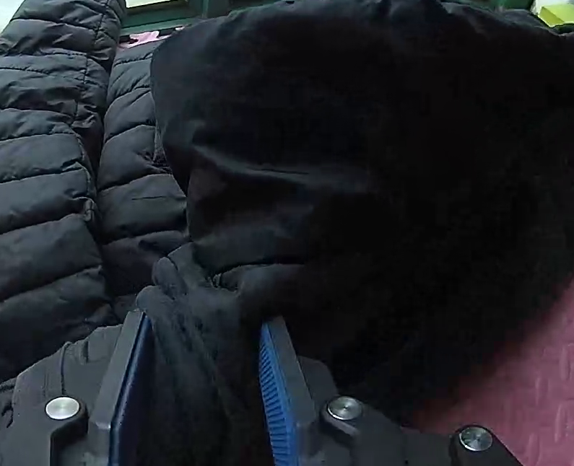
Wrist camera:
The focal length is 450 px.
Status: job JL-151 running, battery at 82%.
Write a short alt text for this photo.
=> Two gripper fingers reach toward dark clothing, part of it quilted, lying on a pinkish surface.
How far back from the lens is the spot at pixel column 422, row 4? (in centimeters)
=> Along the camera's viewing axis, the spot at pixel column 422, row 4 is 13.3 centimeters out.
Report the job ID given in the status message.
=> The job ID is JL-151.
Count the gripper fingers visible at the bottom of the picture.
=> There are two gripper fingers.
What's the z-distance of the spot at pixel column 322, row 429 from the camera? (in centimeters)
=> As far as I can tell, the spot at pixel column 322, row 429 is 7.5 centimeters from the camera.
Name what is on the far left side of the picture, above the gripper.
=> It is a black quilted, puffer-style garment.
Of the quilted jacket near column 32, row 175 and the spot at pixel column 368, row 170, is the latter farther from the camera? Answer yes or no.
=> no
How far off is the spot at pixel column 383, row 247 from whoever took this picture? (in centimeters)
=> The depth of the spot at pixel column 383, row 247 is 14.6 centimeters.
